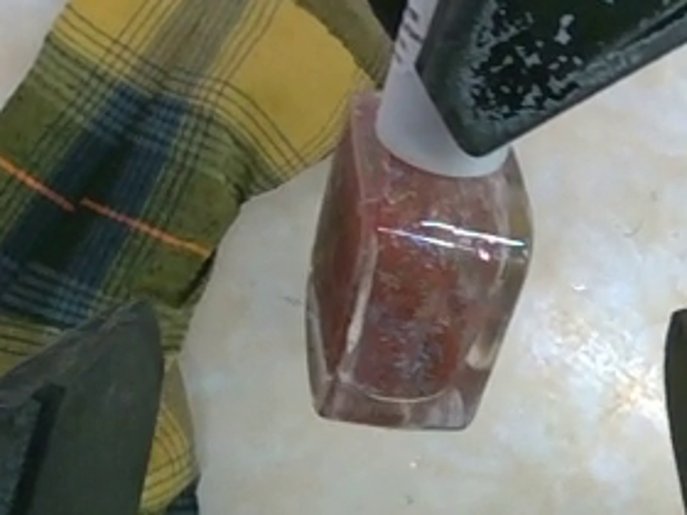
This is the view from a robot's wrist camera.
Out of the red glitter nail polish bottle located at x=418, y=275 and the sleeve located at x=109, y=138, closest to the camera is the red glitter nail polish bottle.
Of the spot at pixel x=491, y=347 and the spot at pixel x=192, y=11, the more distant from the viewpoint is the spot at pixel x=192, y=11.
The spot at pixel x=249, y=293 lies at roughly 35.6 cm from the camera.
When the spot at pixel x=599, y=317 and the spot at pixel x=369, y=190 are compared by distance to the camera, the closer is the spot at pixel x=369, y=190.
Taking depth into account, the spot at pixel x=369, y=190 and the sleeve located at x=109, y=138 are 21.1 cm apart.
